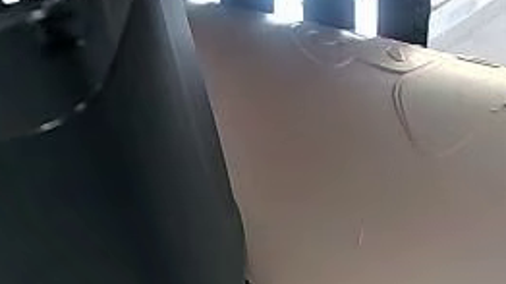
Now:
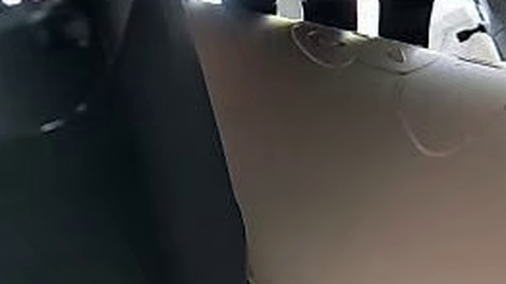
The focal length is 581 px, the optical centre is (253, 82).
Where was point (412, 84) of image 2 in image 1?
moved
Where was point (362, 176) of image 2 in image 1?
moved
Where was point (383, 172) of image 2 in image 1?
moved
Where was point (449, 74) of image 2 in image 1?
moved
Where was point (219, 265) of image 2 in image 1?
on the gripper
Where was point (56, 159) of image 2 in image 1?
on the gripper
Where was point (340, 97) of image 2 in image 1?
moved
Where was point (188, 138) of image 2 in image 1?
on the gripper
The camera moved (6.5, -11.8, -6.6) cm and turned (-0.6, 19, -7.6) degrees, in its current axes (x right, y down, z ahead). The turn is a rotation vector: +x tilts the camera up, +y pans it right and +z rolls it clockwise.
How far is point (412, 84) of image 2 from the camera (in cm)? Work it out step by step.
In image 1: it moved, so can't triangulate
Depth ≈ 11.3 cm
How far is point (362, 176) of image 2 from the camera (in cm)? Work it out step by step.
In image 1: it moved, so can't triangulate
Depth ≈ 10.3 cm
